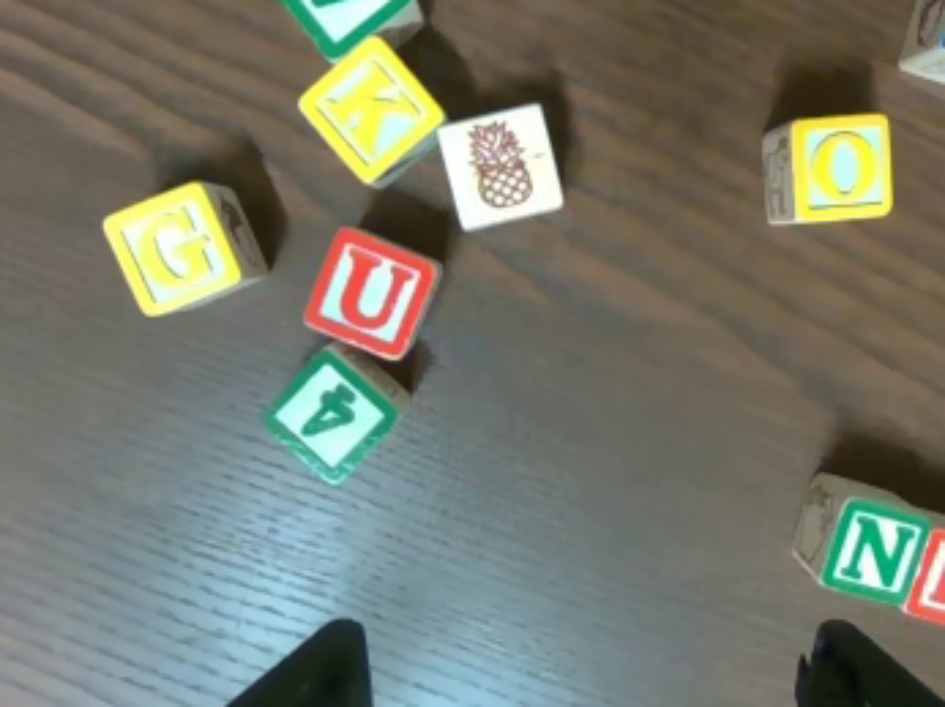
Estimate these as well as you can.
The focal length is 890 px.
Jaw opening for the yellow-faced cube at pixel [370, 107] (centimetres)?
about 3 centimetres
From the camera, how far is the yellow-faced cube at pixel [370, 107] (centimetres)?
about 25 centimetres
